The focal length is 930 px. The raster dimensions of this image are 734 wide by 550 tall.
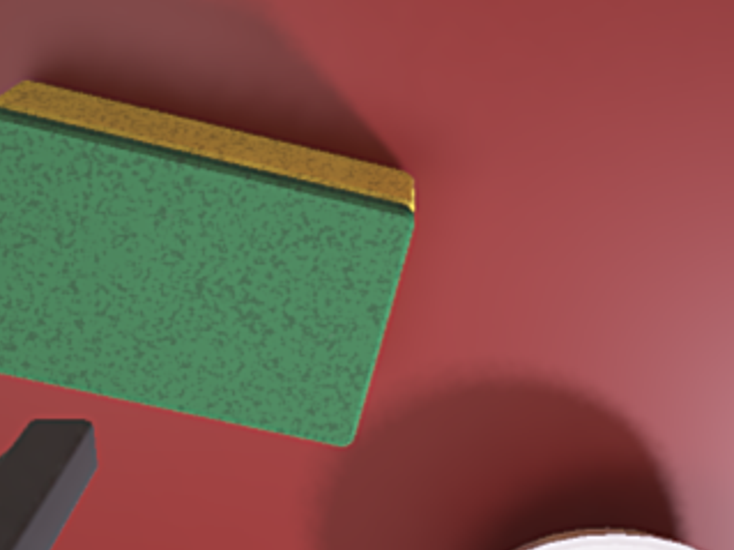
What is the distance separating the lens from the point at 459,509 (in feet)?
0.878

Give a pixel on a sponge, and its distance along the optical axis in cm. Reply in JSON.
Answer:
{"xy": [173, 263], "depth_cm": 20.6}

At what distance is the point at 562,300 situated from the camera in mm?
238

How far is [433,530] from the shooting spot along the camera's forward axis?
27.1cm

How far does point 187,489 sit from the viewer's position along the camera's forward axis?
0.877 ft

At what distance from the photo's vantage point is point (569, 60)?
0.690 feet

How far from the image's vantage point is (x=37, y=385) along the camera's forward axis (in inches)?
10.00

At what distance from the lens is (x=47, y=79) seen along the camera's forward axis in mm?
217

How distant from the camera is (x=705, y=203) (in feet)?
0.737
